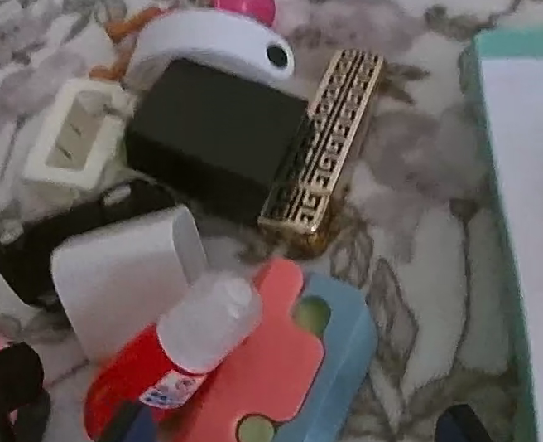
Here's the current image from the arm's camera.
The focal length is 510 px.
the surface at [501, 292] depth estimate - 14.9 cm.
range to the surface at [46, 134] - 18.8 cm.
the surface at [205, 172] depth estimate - 15.8 cm.
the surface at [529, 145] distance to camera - 16.7 cm.
